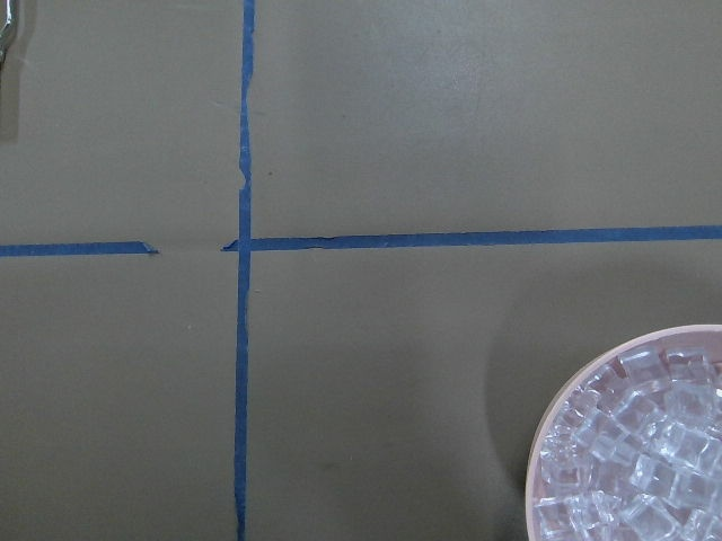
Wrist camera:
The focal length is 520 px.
The z-distance from the camera to the spot at <551, 277> is 39 cm.
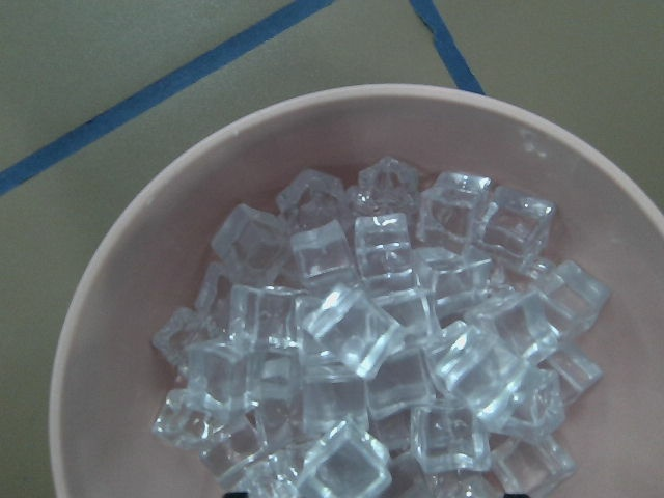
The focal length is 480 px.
The z-distance from the camera to the spot at <34, 229> is 24 cm.
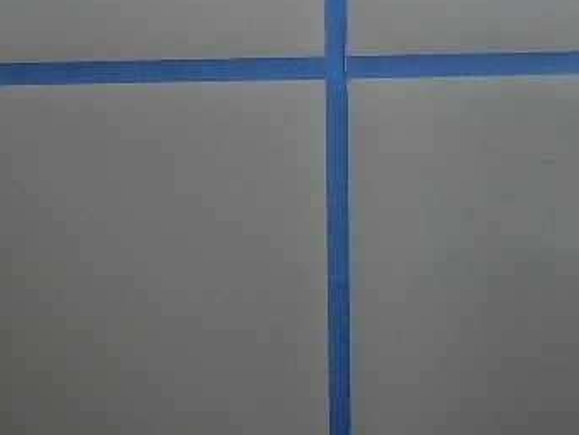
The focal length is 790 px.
The z-distance from the camera to the spot at <549, 412> is 36 cm.
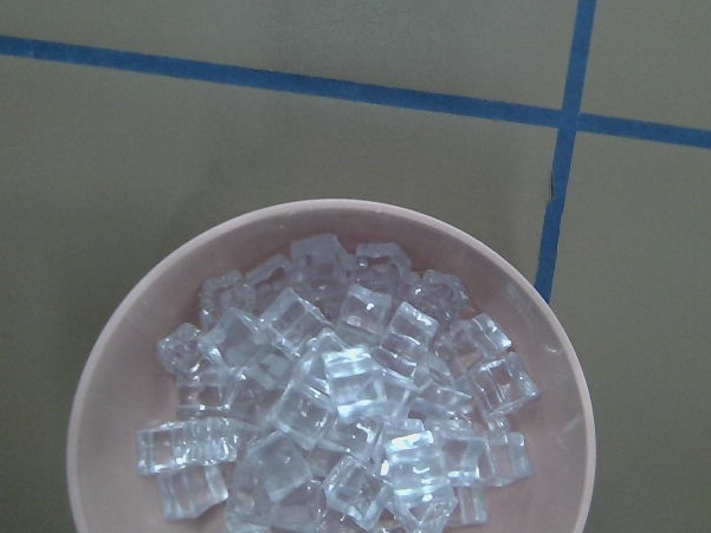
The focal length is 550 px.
The z-distance from the camera to the spot at <491, 156> is 30 cm.
